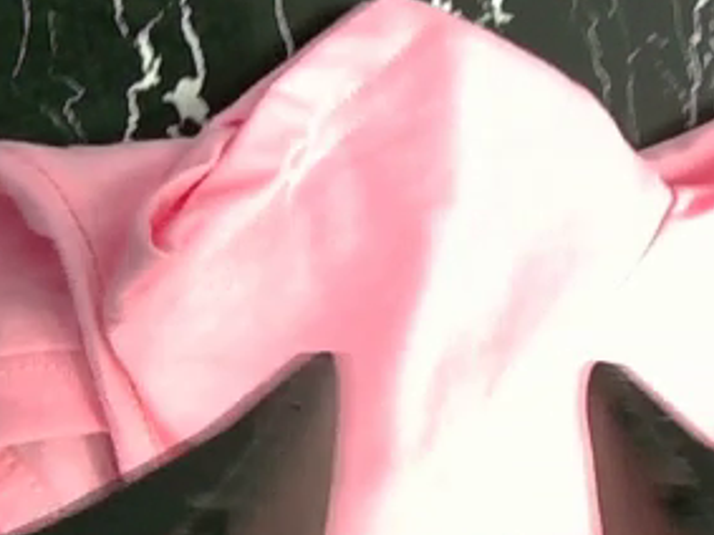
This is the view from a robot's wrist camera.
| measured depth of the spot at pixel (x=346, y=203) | 9.1 inches |
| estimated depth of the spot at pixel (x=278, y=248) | 8.6 inches |
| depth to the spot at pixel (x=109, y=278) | 7.3 inches |
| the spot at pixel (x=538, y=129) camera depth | 10.6 inches |
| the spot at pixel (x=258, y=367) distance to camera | 8.4 inches |
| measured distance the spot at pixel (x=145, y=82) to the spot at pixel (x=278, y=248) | 1.8 inches |
